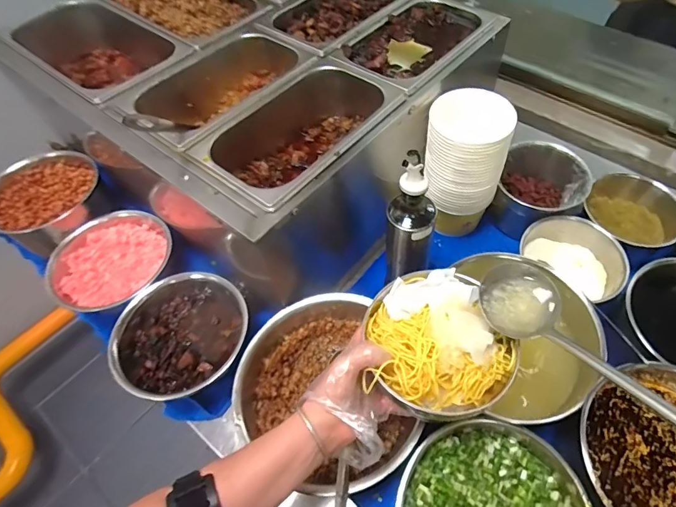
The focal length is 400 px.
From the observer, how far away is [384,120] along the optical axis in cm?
52.5

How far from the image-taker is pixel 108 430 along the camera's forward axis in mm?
1274

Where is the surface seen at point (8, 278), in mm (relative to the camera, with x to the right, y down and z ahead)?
(-904, 69, 1217)

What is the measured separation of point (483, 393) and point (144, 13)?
81.6cm

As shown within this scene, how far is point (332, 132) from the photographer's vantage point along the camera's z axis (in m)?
0.63

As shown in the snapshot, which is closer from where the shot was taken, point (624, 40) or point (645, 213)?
point (645, 213)

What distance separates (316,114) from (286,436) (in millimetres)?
477

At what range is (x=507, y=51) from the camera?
103.4 cm

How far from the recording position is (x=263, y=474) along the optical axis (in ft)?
1.14

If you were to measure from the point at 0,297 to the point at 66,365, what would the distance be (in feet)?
0.91

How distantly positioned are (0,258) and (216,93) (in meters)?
0.87

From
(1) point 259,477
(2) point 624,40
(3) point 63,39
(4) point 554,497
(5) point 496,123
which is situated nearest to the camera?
(1) point 259,477

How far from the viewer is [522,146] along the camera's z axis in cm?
66.8

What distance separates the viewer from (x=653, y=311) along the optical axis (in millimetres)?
536

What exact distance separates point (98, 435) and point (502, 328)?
133.4 centimetres

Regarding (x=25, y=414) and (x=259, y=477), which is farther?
(x=25, y=414)

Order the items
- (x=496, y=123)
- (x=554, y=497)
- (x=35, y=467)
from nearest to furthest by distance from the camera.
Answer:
(x=554, y=497) → (x=496, y=123) → (x=35, y=467)

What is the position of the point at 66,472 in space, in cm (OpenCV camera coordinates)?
(-75.8, 61.8, 122.5)

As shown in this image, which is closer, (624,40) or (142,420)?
(624,40)

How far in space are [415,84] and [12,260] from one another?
1.18 m

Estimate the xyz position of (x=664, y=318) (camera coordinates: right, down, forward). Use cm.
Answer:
(46.6, 9.3, 53.2)

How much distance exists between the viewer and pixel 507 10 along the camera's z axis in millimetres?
1138

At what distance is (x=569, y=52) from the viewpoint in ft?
3.24
